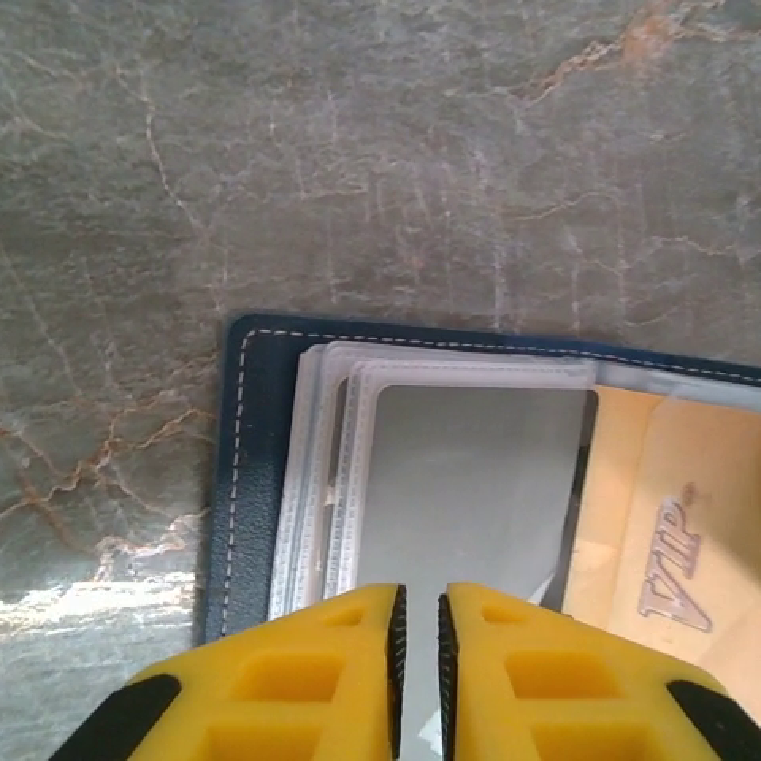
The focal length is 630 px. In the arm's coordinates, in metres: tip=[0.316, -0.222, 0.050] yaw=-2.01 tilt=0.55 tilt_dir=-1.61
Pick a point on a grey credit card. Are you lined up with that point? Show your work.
Grey credit card: pixel (471, 476)
Where the gripper would land: (349, 536)
Error right in the picture ~ 0.028 m
Error up in the picture ~ 0.006 m
Picture right, in the arm's axes = (cos(yaw), sin(yaw)) = (cos(-2.01), sin(-2.01)) = (-0.425, -0.905)
Picture up, in the arm's axes = (-sin(yaw), cos(yaw)) = (0.905, -0.425)
Move = error right * picture right + error up * picture up = 0.028 * (-0.425, -0.905) + 0.006 * (0.905, -0.425) = (-0.006, -0.028) m
New position = tip + move = (0.316, -0.222) + (-0.006, -0.028) = (0.310, -0.250) m
Length of the move = sqrt((-0.006)**2 + (-0.028)**2) = 0.029 m
Lined up (within 0.02 m)? 0.029 >= 0.02, so no
